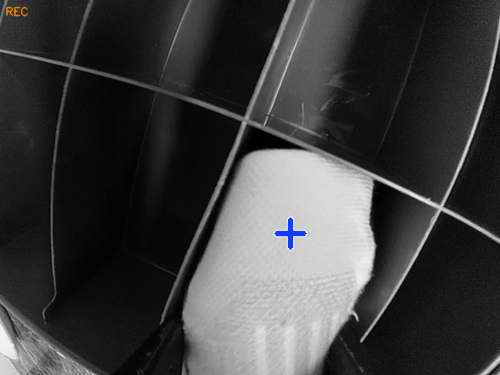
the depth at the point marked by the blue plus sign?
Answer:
6.8 centimetres.
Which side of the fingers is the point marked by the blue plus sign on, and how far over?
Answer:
Right by 1.0 centimetres.
